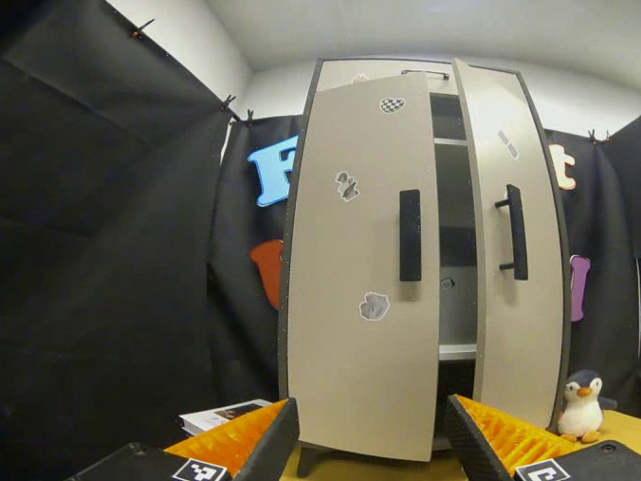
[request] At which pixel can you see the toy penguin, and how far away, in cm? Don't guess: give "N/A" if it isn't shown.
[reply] 582,402, 40 cm
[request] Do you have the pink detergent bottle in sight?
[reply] no
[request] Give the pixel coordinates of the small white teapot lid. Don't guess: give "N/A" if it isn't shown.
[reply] N/A
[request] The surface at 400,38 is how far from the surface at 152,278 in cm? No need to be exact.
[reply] 214 cm
